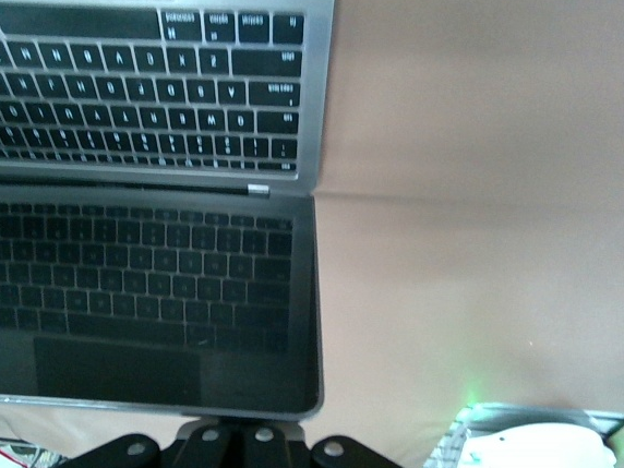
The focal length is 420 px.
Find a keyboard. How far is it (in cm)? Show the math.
Pixel: (114, 86)
Opposite edges: (110, 165), (116, 7)
Span in pixels = sqrt((116 - 110)^2 + (165 - 7)^2) = 158 px
Actual span: about 10.3 cm
Distance = focal length * actual span / span in pixels = 420 * 10.3 / 158 = 27.4 cm
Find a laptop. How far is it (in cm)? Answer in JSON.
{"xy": [123, 135], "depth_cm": 28.0}
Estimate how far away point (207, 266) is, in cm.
25.4
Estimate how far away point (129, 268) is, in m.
0.25
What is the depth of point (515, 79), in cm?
24.9
